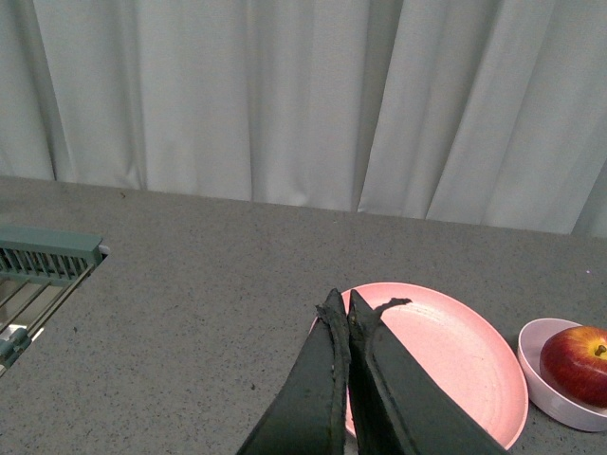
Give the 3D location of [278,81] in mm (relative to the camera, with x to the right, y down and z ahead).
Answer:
(-39, -243, 605)

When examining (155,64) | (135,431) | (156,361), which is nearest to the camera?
(135,431)

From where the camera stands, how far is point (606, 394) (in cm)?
35.4

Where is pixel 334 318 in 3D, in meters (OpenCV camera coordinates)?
(0.007, 0.019, 0.085)

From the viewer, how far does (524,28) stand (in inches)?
20.22

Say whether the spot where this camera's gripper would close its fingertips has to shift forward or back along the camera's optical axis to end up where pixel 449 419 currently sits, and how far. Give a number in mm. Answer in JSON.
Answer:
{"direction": "back", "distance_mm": 42}

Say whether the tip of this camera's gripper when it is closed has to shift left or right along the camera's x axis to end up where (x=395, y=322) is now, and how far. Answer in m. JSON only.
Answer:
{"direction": "right", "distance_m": 0.107}

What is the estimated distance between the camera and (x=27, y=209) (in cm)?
67.4

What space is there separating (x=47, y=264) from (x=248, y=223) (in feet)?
1.103

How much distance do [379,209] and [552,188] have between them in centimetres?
29.2

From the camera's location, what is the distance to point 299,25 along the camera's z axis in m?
0.553

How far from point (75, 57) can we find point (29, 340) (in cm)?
44.6

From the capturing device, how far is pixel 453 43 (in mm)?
545

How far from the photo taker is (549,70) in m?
0.552

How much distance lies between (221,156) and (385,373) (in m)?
0.659

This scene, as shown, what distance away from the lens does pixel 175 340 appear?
0.444 m

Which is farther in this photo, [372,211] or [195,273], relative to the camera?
[372,211]

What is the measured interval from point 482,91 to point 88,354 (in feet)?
2.066

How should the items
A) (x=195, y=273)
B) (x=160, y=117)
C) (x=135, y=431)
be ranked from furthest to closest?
(x=160, y=117) > (x=195, y=273) > (x=135, y=431)

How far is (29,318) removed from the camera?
53.3cm

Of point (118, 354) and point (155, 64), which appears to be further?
point (155, 64)

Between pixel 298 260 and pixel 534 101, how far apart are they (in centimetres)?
43.8

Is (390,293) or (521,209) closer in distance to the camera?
(390,293)

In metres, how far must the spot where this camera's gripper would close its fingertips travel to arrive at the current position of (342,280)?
0.454

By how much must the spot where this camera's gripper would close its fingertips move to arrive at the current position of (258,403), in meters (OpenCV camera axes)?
(-0.055, 0.153, 0.279)

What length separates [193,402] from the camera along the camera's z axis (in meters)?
0.379

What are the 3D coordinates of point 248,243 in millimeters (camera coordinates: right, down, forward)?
(-87, 16, 618)
